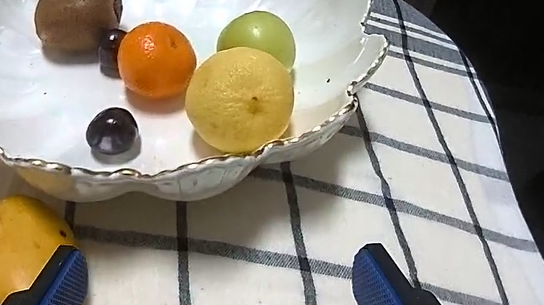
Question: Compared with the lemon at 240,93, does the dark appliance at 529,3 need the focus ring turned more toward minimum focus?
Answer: no

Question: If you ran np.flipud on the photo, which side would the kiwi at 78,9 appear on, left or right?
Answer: left

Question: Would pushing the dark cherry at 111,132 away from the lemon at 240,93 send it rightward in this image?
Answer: no

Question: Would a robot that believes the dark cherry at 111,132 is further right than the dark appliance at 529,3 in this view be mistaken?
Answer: yes

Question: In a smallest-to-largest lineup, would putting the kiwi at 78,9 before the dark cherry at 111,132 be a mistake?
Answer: yes

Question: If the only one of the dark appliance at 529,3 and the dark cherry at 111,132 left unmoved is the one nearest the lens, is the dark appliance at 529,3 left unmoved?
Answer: no

